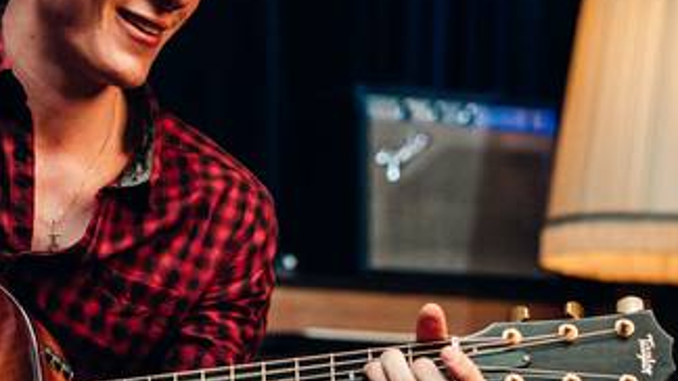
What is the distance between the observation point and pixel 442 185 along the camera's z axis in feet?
12.7

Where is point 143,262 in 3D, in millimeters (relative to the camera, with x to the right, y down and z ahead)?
(-221, 82, 2305)

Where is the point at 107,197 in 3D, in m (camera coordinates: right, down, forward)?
(-0.26, 0.01, 2.30)

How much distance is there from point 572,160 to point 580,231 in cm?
13

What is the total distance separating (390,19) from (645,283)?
2.93 feet

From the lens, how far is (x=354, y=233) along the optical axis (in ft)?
12.4

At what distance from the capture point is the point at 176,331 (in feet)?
7.60

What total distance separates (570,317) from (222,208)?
50 cm

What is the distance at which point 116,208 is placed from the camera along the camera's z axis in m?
2.31

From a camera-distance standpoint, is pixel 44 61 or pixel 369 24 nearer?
pixel 44 61

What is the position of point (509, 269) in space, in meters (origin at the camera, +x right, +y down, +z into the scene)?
(0.33, 0.15, 3.93)

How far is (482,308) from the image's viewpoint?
3706 mm

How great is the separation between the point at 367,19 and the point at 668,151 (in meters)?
1.09

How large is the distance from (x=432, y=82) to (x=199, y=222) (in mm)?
2235

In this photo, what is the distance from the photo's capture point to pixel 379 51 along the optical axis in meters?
4.53

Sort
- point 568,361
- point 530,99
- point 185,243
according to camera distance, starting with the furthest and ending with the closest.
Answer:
point 530,99, point 185,243, point 568,361

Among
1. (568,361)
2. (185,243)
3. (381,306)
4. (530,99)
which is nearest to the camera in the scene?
(568,361)

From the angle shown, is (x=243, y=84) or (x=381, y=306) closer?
(x=381, y=306)

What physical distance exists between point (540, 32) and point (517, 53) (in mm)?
71

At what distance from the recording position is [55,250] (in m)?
2.26

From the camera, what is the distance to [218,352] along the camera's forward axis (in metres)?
2.29

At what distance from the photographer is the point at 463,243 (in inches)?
153

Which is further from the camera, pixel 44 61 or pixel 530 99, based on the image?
pixel 530 99
